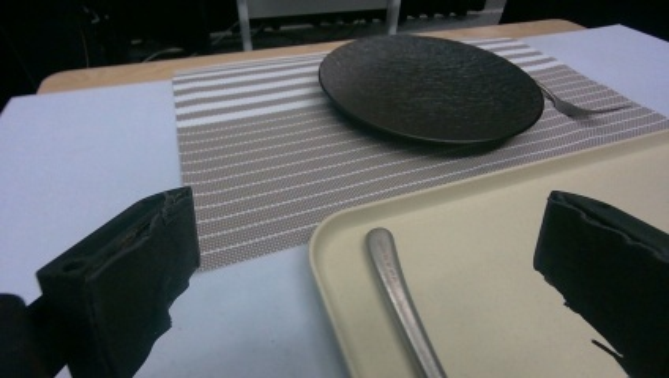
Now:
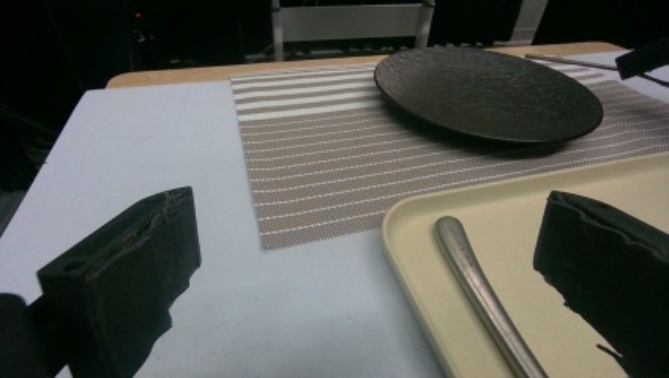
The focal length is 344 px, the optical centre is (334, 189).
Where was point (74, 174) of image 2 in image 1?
out of view
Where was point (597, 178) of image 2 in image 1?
[532, 177]
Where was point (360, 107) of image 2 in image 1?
[305, 106]
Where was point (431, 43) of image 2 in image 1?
[403, 15]
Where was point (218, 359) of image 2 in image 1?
out of view
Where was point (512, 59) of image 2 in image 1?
[463, 46]
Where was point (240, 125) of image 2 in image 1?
[178, 132]
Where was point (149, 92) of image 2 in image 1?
[82, 97]
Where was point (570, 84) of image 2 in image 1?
[516, 73]
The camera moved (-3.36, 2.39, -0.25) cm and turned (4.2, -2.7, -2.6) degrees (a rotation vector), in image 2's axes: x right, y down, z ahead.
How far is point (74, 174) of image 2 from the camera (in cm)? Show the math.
Match in image 1: out of view, so can't triangulate
Depth ≈ 24.2 cm
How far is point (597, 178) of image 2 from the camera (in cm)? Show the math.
Match in image 1: (532, 177)
Lens distortion: small
With the camera's turn undone = (532, 177) rotated by (-4.2, 2.7, 2.6) degrees = (554, 212)
Shift in x = 554 − 597 = -43 px
Pixels from centre = 554 − 334 = 220 px
Depth = (focal length × move right − pixels from centre × move ahead) / shift = (344 × (-3.36) − 220 × (-0.25)) / (-43) = (-1155.84 − (-55)) / (-43) = -1100.84 / (-43) = 25.6 cm
